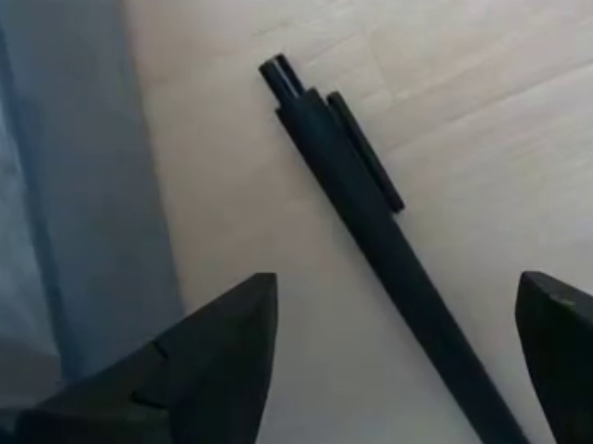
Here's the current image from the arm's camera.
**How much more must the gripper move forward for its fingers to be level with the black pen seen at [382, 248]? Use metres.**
0.025 m

